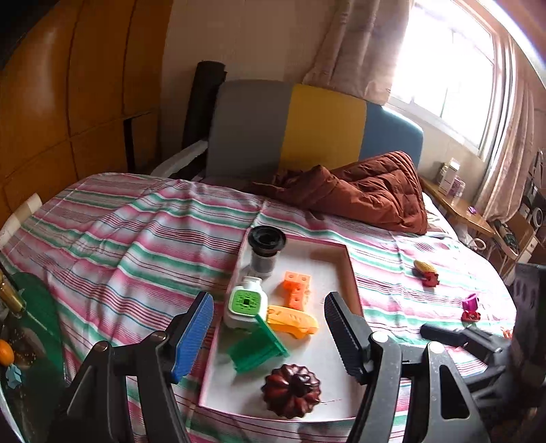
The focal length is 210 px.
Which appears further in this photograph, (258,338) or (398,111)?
(398,111)

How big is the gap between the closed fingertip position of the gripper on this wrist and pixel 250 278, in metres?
0.158

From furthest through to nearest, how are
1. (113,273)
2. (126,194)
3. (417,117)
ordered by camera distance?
1. (417,117)
2. (126,194)
3. (113,273)

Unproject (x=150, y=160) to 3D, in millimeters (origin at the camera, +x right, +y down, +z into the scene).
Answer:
(-787, -518, 1175)

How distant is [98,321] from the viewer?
21.3cm

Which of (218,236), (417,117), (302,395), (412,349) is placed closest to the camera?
(412,349)

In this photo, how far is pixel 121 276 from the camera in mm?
282

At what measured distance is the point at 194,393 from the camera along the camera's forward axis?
17.8 cm

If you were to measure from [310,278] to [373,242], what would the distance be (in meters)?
0.245

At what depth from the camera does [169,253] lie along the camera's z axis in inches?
13.69

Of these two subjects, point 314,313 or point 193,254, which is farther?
point 193,254

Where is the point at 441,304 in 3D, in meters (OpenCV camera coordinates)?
(0.385, 0.147, 0.332)

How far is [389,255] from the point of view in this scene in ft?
1.417

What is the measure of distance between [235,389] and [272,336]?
0.083 meters

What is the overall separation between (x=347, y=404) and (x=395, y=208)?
1.639ft

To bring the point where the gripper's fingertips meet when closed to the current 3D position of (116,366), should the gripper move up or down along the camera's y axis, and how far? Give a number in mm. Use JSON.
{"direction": "down", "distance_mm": 18}

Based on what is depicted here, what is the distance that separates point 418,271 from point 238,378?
1.474ft

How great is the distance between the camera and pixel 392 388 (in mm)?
46

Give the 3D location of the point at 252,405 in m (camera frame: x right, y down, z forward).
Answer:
(-0.019, 0.187, 0.180)

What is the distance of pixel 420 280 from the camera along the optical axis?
1.256 ft

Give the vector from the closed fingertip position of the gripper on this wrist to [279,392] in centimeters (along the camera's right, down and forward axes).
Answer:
(1.2, 11.8, 3.6)

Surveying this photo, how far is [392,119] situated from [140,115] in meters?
1.417

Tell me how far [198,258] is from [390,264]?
394 millimetres

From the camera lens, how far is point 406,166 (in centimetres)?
61.0

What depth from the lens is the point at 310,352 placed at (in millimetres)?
240

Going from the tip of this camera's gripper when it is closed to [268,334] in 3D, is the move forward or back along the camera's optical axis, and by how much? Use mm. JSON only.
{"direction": "forward", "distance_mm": 70}

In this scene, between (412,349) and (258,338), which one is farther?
(258,338)
